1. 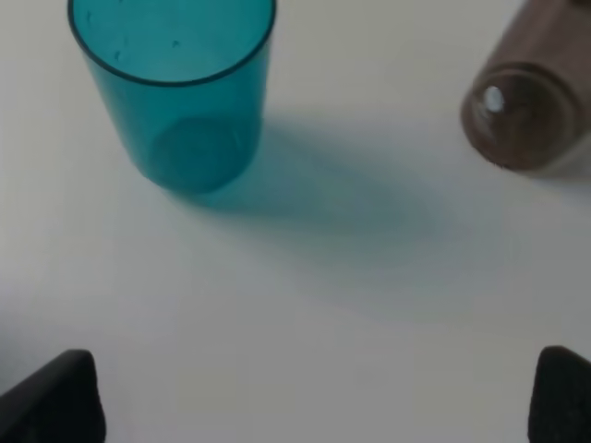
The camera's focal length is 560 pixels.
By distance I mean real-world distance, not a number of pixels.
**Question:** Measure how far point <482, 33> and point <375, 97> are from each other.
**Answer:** 7.9 centimeters

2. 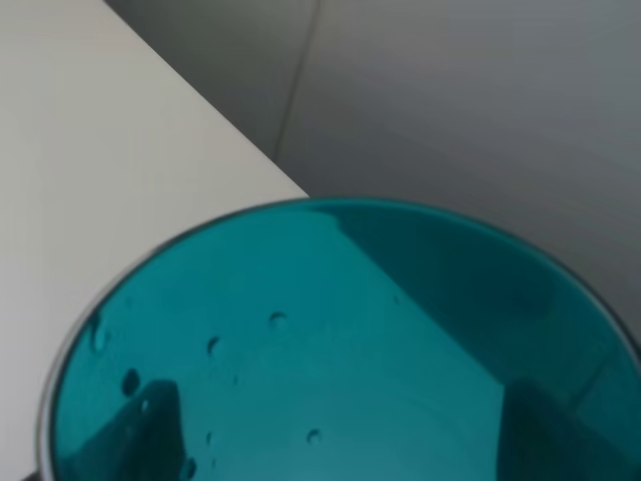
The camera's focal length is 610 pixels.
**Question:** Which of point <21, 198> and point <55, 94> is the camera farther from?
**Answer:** point <55, 94>

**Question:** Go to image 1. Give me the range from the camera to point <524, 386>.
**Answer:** 24.9 centimeters

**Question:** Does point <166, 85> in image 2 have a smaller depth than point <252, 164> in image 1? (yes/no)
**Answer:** no

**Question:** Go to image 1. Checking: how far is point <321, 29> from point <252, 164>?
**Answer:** 9.1 centimeters

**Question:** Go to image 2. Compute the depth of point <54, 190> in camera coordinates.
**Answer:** 35.0 centimeters

